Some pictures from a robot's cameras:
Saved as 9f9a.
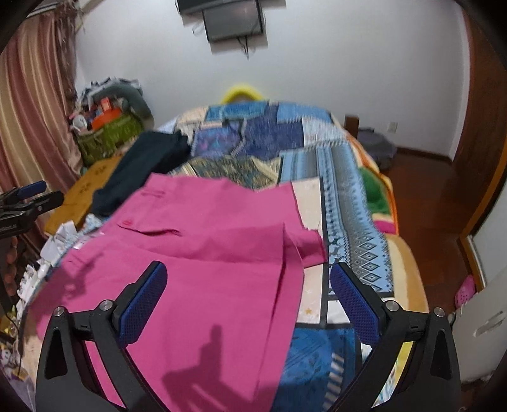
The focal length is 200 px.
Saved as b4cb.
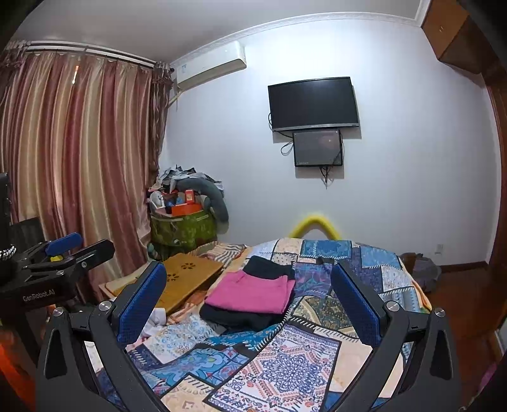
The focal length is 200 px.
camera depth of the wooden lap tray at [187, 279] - 85.4 cm.
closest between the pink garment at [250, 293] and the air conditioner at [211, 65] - The pink garment.
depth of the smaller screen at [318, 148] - 140.6 cm.
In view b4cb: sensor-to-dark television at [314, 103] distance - 133.2 cm.
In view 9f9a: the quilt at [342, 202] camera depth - 32.1 cm.
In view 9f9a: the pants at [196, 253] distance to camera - 23.8 cm.
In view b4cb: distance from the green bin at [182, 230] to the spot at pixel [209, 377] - 151.7 cm.
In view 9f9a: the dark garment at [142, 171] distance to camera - 41.8 cm.
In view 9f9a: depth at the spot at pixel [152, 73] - 121.3 cm.
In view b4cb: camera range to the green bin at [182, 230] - 166.9 cm.
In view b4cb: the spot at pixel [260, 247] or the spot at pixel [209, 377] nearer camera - The spot at pixel [209, 377].
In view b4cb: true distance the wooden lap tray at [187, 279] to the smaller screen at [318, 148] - 128.1 cm.
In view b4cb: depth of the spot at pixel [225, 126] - 178.4 cm.
